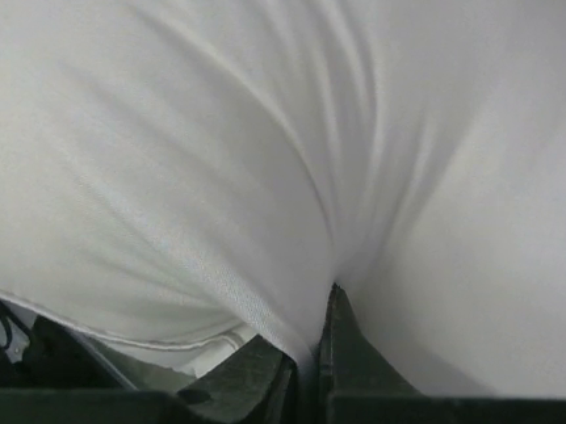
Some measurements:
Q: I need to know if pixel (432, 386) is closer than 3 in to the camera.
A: nope
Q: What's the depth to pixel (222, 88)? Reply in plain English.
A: About 5.9 in.
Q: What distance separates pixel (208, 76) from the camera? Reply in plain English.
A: 5.9 in.
